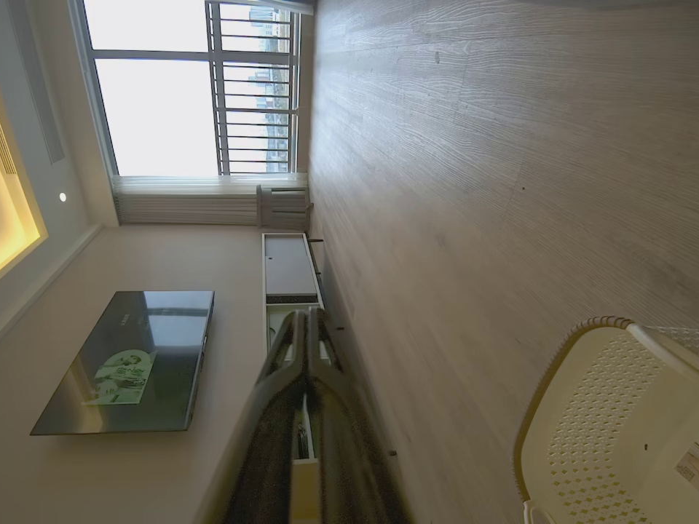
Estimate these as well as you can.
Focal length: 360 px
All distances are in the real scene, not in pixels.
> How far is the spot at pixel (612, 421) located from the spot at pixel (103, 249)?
Roughly 3.86 meters.
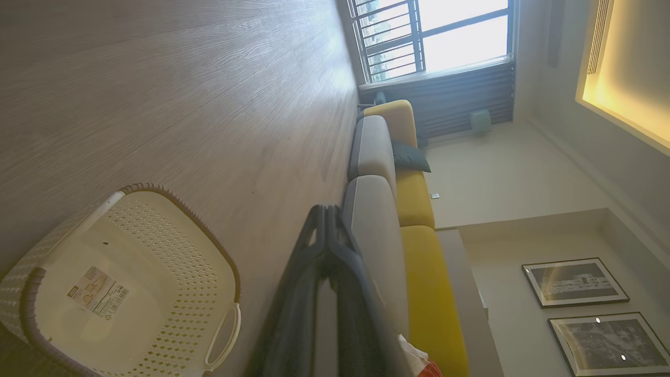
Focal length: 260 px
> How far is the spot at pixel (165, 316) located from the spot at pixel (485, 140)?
Roughly 3.99 meters.
